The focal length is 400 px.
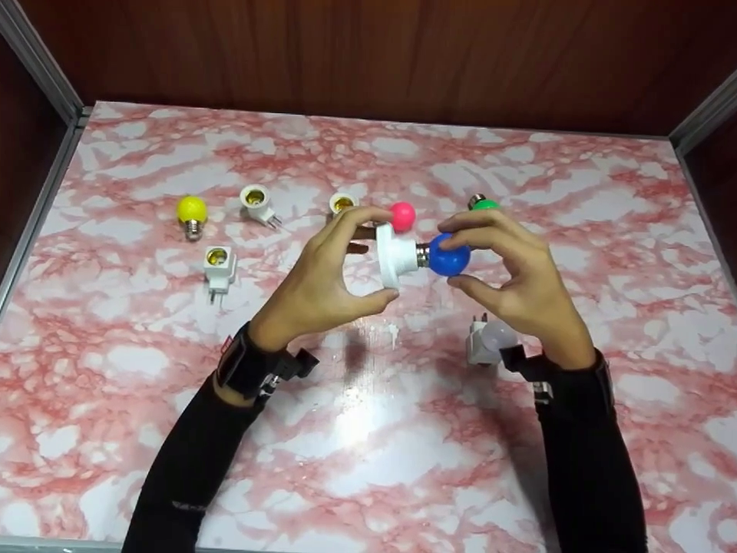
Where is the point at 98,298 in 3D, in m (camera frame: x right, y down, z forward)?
(-0.400, 0.033, 0.563)

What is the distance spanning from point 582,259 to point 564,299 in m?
0.345

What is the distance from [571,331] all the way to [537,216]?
0.369 meters

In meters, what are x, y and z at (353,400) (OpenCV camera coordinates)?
(-0.021, 0.167, 0.545)

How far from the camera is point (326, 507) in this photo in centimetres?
48.8

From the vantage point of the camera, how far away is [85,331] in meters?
0.540

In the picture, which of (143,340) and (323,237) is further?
(143,340)

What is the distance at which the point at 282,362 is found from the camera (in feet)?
1.314

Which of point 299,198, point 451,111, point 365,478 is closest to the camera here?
point 365,478

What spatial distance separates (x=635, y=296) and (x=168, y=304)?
715 mm

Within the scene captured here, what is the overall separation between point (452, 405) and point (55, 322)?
1.880 feet

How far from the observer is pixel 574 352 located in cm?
39.9

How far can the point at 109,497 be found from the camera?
0.458 meters

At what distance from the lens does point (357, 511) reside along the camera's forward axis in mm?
491

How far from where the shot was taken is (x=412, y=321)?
1.991 ft

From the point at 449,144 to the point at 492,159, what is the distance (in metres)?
0.082

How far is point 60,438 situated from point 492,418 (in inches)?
22.20

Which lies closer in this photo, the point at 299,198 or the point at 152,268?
the point at 152,268

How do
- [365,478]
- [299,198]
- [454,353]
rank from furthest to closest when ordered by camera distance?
[299,198]
[454,353]
[365,478]

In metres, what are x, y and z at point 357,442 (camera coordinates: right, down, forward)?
(-0.015, 0.215, 0.525)

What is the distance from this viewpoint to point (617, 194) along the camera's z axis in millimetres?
759

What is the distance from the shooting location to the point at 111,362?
52.5 cm
